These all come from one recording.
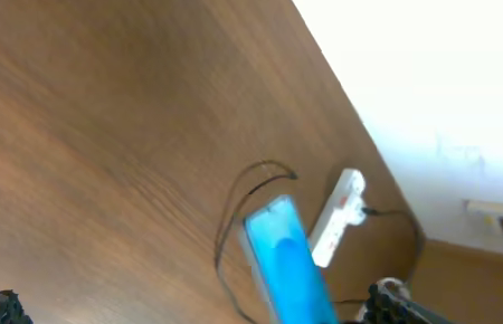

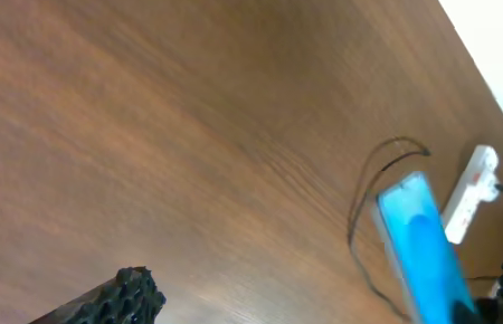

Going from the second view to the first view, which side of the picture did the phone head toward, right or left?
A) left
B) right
A

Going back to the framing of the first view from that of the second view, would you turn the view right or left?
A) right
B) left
A

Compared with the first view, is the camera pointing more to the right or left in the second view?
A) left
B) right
A

